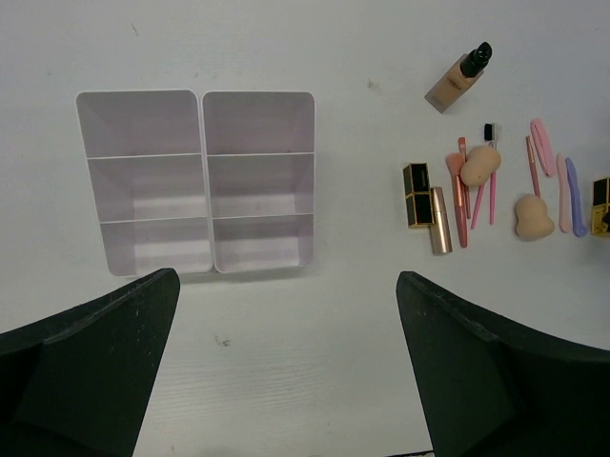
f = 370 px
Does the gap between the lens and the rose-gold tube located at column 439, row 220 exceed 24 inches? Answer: No
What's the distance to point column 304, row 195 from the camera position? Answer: About 14.7 inches
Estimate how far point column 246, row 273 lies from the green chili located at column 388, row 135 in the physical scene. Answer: I don't see the green chili anywhere in the frame.
